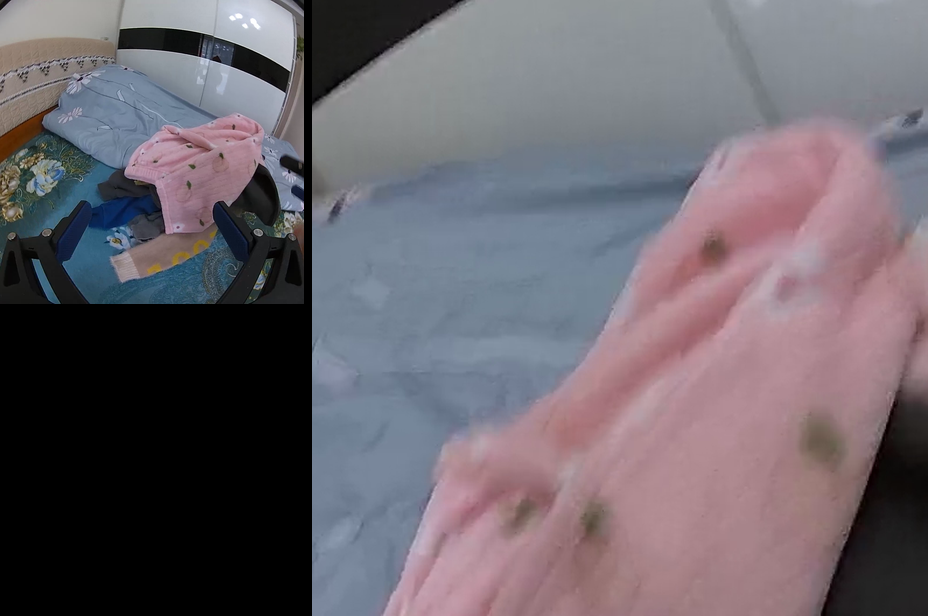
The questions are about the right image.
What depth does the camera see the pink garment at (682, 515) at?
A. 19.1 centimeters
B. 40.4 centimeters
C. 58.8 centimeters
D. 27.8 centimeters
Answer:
D.
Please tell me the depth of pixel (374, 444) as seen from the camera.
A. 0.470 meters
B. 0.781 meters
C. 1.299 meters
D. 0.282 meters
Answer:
B.
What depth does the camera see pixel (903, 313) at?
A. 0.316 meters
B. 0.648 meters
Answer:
A.
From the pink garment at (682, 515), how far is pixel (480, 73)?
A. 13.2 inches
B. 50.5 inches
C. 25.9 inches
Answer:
B.
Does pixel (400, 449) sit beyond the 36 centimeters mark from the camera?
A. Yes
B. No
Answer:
A.
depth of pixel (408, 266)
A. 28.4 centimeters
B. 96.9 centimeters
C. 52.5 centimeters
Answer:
B.
